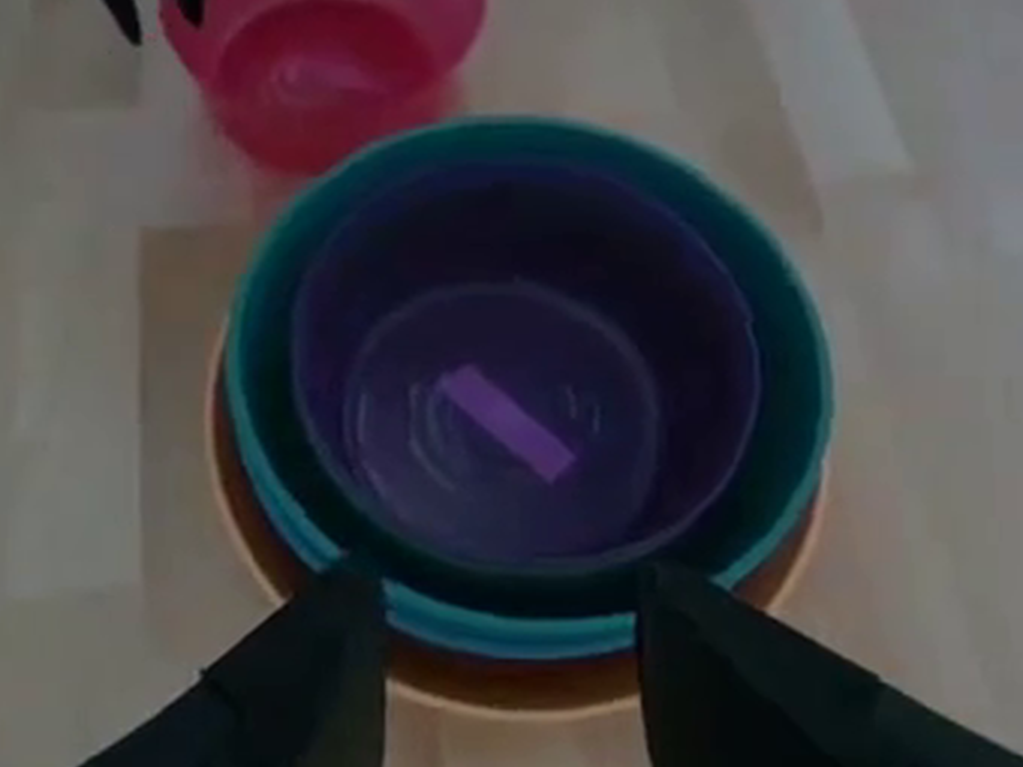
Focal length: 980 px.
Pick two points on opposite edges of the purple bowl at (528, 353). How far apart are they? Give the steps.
True size ≈ 12.0 cm
Edge pixels: (293, 371), (756, 371)
Apparent size = 756 - 293 = 463 px
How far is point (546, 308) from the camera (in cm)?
29.1
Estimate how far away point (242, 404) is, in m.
0.233
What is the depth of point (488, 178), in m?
0.279
